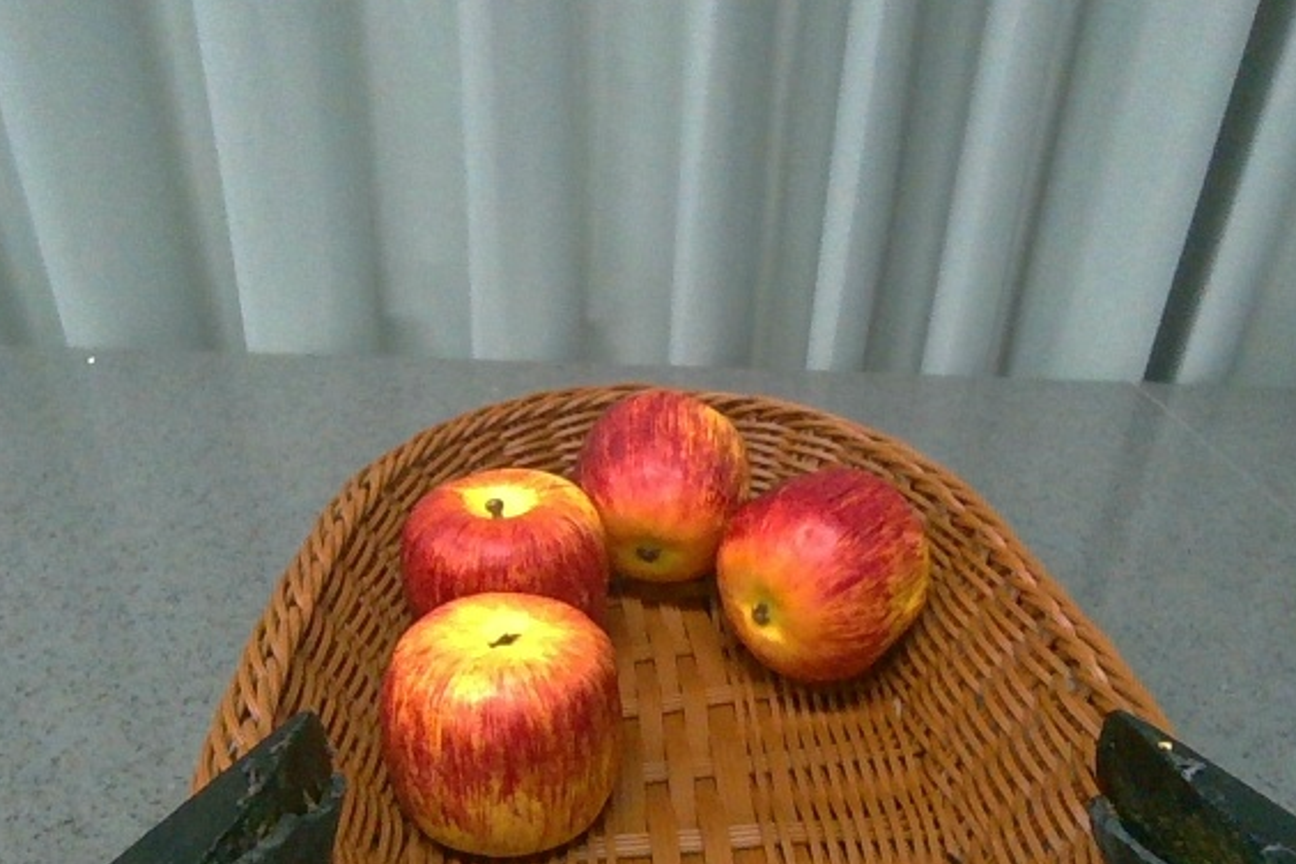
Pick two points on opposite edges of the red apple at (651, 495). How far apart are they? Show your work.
Physical span ≈ 7.5 cm
Edges: (615, 571), (698, 399)
Span in the image = √((698 − 615)² + (571 − 399)²) = 191 px
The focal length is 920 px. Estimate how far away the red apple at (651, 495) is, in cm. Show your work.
Distance from the camera = focal length × physical span / span in the image = 920 × 7.5 / 191 = 36.1 cm
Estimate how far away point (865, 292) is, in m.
0.640
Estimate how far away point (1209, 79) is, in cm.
54.8
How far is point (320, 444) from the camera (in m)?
0.525
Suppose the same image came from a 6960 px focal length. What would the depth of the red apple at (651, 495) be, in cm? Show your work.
Distance from the camera = focal length × physical span / span in the image = 6960 × 7.5 / 191 = 273.3 cm
